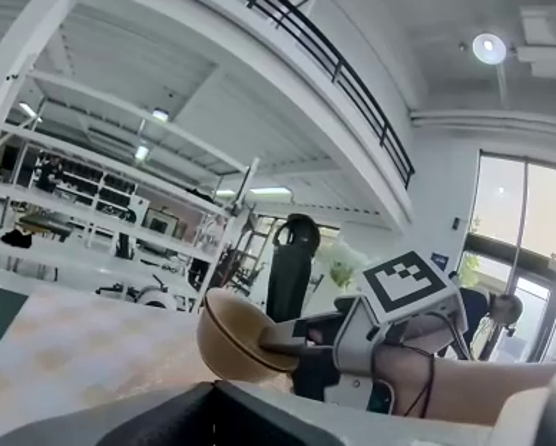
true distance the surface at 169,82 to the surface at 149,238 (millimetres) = 2223
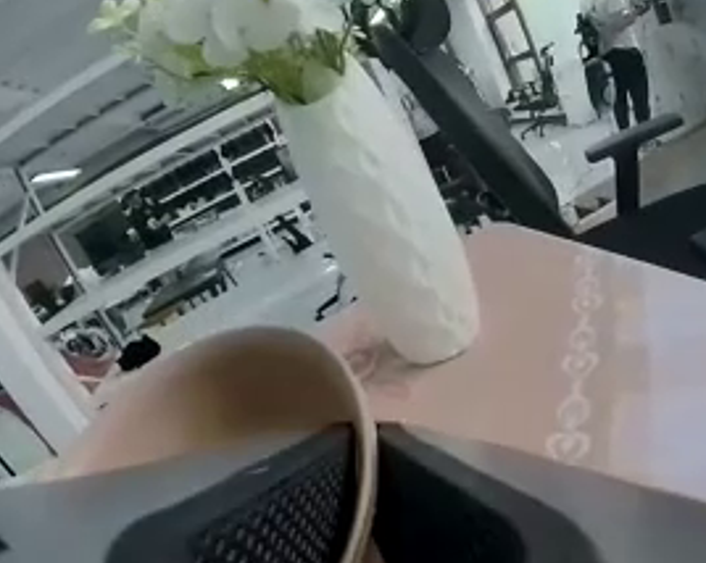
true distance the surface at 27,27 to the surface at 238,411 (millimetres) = 3431
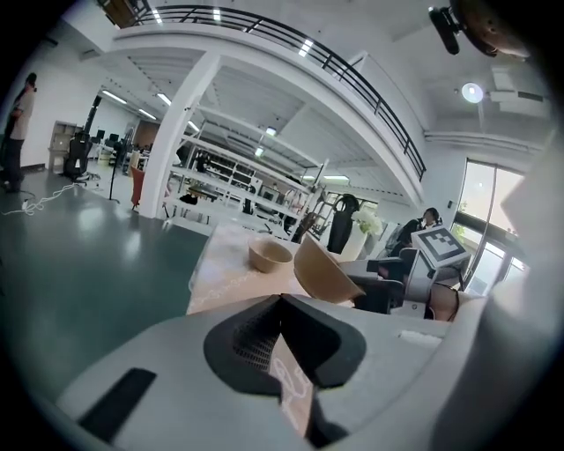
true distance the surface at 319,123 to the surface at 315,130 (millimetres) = 310
